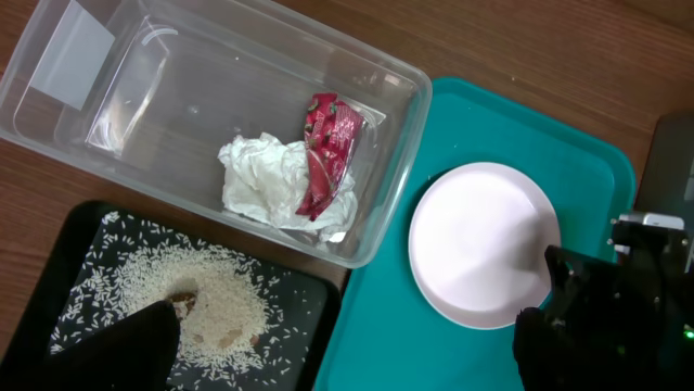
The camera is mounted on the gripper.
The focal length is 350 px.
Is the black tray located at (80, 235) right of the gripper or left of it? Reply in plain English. Relative to the gripper, the black tray located at (80, 235) is on the left.
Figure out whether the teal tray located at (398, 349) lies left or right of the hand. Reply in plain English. To center on the teal tray located at (398, 349), the arm must translate right.
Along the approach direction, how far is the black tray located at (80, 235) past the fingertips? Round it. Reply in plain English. The along-axis distance from the fingertips to the black tray located at (80, 235) works out to 23 centimeters.
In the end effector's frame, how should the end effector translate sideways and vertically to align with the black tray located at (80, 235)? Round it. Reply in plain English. To line the gripper up with the black tray located at (80, 235) in its own frame, it should move 27 centimeters left and 12 centimeters down.
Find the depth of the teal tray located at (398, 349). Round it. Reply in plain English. The camera sees the teal tray located at (398, 349) at a depth of 39 centimeters.
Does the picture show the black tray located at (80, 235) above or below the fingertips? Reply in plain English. The black tray located at (80, 235) appears above the fingertips in the picture.
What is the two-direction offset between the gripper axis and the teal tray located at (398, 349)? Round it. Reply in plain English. In the gripper's frame, pointing the fingers straight at the teal tray located at (398, 349) calls for a shift of 6 centimeters right and 25 centimeters down.
